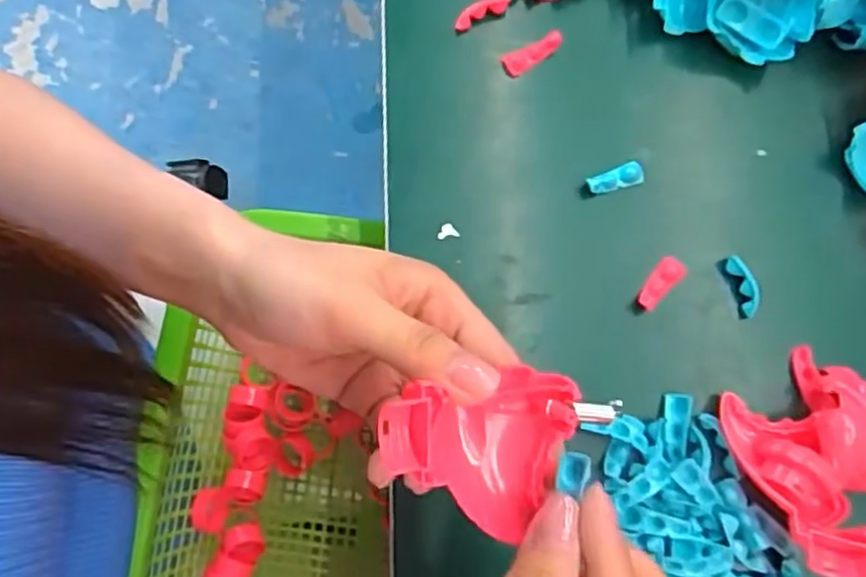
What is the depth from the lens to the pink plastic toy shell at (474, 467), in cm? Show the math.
Edges: (376, 424), (579, 424)
Actual size across the line of sight ~ 6.4 cm
Size in pixels = 579 - 376 = 203 px
Focal length ~ 720 px
Depth = focal length * actual size / size in pixels = 720 * 6.4 / 203 = 22.7 cm
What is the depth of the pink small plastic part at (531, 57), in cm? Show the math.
Edges: (503, 69), (563, 39)
Actual size across the line of sight ~ 3.4 cm
Size in pixels = sqrt((563 - 503)**2 + (69 - 39)**2) = 67 px
Depth = focal length * actual size / size in pixels = 720 * 3.4 / 67 = 36.5 cm
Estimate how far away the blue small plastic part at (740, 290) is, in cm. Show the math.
Edges: (730, 255), (753, 316)
Actual size across the line of sight ~ 3.0 cm
Size in pixels = sqrt((753 - 730)**2 + (316 - 255)**2) = 65 px
Depth = focal length * actual size / size in pixels = 720 * 3.0 / 65 = 33.2 cm
